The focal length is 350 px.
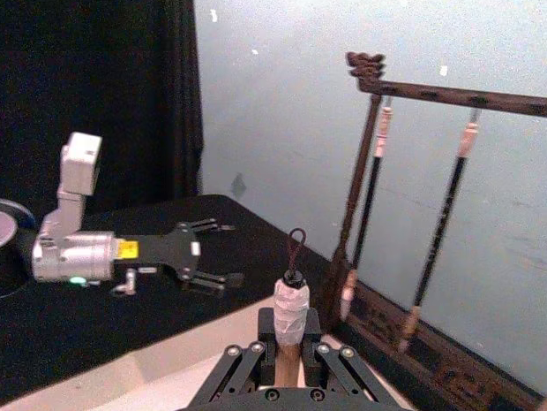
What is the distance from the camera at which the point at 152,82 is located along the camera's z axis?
35.50 inches

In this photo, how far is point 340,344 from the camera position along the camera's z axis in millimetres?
472

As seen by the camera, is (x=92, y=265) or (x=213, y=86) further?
(x=213, y=86)

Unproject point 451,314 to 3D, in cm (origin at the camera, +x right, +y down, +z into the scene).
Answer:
(26.0, 15.9, 50.4)

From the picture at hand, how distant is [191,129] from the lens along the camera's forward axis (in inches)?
38.46

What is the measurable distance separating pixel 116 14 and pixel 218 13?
0.238 m

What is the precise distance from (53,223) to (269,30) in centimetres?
55.0

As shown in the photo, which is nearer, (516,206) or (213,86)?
(516,206)

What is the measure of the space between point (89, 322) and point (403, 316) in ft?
1.368

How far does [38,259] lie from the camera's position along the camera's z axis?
0.349 m

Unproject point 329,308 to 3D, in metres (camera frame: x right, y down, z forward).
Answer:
(0.073, 0.134, 0.455)

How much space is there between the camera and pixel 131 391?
385mm

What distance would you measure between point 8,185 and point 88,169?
0.688 m

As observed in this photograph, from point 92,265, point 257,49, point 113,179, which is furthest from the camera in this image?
point 113,179

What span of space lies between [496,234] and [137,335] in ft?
1.599

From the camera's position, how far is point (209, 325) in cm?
49.1

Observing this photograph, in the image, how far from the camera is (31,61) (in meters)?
0.745

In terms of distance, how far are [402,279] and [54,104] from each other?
2.726 ft

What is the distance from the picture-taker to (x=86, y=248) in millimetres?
369

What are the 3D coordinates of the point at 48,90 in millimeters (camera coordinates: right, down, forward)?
(-510, -261, 780)

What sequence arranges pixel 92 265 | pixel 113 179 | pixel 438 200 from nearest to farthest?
pixel 92 265 < pixel 438 200 < pixel 113 179

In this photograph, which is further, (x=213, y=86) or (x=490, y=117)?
(x=213, y=86)

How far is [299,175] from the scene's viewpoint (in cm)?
70.9
